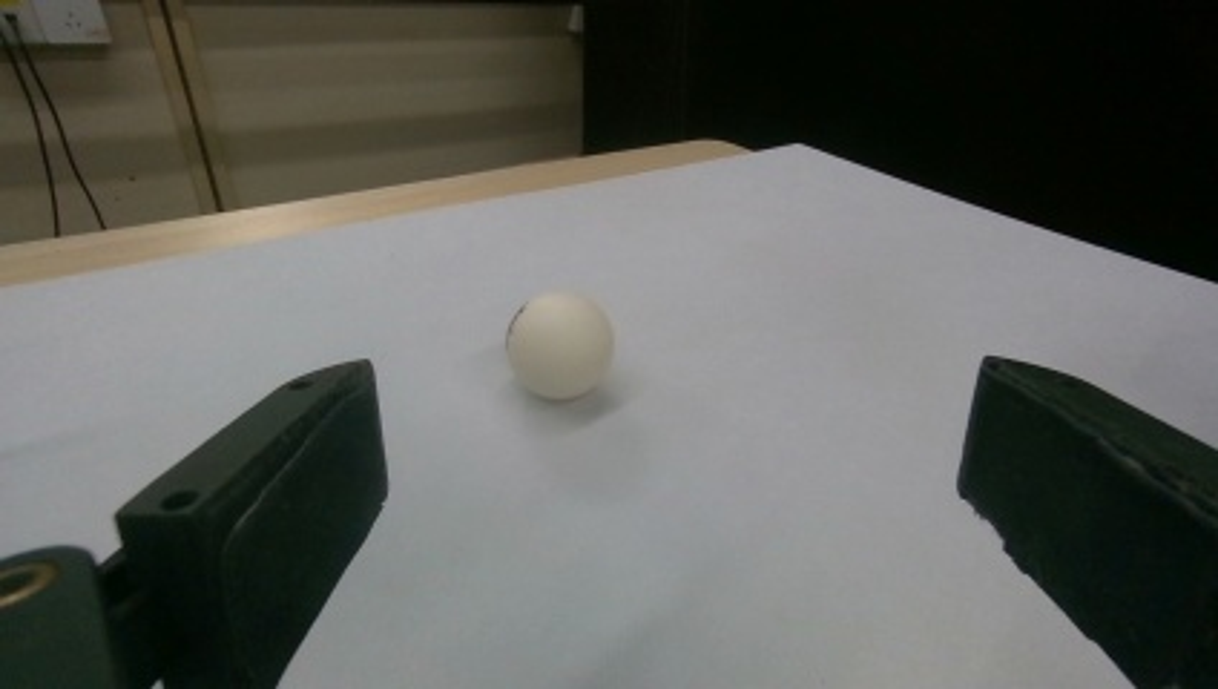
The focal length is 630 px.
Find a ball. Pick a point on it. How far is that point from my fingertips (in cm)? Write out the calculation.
Where the fingertips would meet: pixel (662, 386), depth ≈ 11.4 cm
Ball: pixel (558, 345), depth ≈ 21.7 cm
Forward = object depth − fingertip depth = 21.7 − 11.4 = 10.3 cm
Right of the fingertips ≈ -2.7 cm
Down from the fingertips ≈ -0.7 cm
Straight-line distance = √(forward² + right² + down²) = √(10.3² + (-2.7)² + (-0.7)²) = 10.7 cm
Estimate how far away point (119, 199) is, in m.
1.201
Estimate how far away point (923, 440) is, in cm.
23.7
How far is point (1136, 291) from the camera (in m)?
0.365
